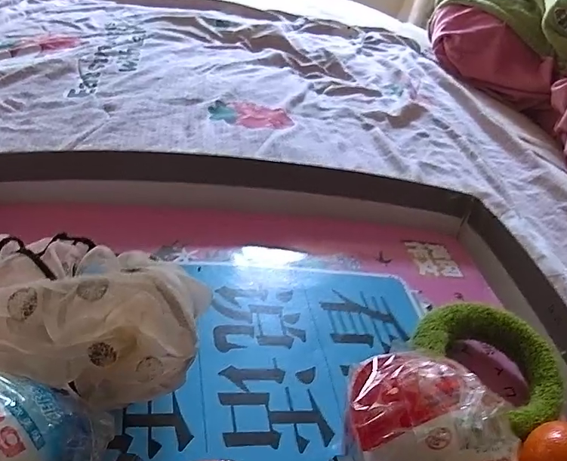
How far off is pixel 15,194 from whoever took this picture?
From the lens, pixel 15,194 is about 22.3 centimetres away.
What is the depth value of pixel 327,233?
Pixel 327,233 appears at a camera distance of 25.9 centimetres.
Does pixel 164,116 lie beyond 10 centimetres of the camera? Return a boolean.
true
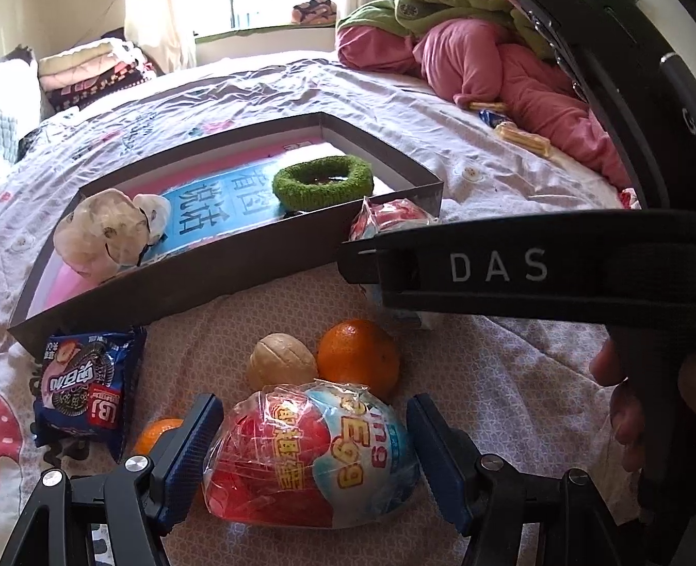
How far off is pixel 349,354 from whoever took this picture?
From the lens, pixel 349,354 is about 12.6 centimetres away.
What is the depth value of pixel 226,351?
Pixel 226,351 appears at a camera distance of 14.7 centimetres.
Does pixel 434,186 lie beyond 30 centimetres of the camera? Return a boolean.
false
